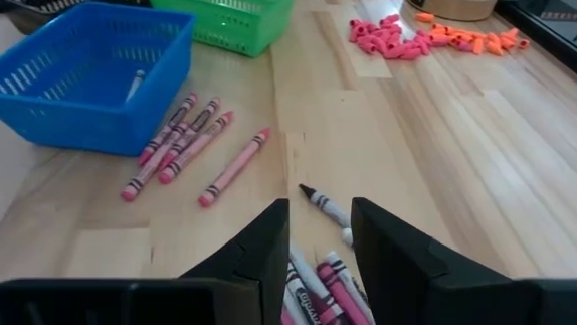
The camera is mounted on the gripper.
The blue basket @ (52, 87) sits 28.0 centimeters from the gripper's fingertips.
The forward offset of the pink crayon @ (236, 166) from the gripper's fingertips along the gripper's pointing direction is 13.2 centimeters.
Relative to the gripper, the pink crayon @ (236, 166) is on the left.
